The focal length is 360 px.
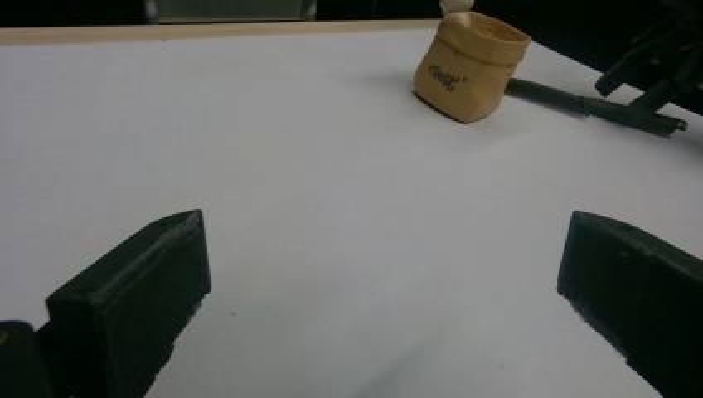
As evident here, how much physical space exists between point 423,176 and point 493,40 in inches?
5.03

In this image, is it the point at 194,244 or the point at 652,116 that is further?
the point at 652,116

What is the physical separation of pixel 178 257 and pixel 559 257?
228mm

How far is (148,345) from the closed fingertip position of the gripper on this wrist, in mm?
70

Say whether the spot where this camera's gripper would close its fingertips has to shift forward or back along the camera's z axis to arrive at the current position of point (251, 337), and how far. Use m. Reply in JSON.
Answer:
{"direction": "forward", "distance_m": 0.038}

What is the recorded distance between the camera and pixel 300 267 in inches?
7.19

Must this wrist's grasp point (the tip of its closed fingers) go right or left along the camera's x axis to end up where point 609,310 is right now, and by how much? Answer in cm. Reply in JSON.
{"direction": "right", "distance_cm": 4.5}

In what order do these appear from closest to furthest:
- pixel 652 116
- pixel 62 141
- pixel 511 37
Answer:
pixel 62 141
pixel 511 37
pixel 652 116

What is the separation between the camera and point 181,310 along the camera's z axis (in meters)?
0.07

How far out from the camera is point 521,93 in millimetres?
421

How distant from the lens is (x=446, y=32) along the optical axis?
12.13 inches

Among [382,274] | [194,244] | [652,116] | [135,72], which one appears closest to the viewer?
[194,244]

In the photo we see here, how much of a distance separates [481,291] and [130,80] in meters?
0.30

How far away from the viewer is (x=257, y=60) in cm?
35.3

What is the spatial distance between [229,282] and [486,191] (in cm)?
19.0

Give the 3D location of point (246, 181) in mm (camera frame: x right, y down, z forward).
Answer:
(-65, -11, 222)

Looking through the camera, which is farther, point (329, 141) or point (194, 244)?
point (329, 141)

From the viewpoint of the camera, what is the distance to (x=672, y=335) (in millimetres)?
64

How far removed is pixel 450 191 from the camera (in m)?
0.26

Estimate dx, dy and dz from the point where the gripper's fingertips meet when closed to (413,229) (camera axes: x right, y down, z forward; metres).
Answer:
(0.028, 0.011, 0.106)

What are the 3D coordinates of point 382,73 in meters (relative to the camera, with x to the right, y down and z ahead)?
(0.033, -0.136, 0.391)

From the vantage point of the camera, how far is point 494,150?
31.5 cm

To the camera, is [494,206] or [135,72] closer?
[494,206]

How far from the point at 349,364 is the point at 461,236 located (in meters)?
0.11

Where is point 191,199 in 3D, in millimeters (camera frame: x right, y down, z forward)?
(-90, 0, 202)

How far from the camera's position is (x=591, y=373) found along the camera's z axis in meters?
0.17

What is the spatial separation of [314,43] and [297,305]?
1.117ft
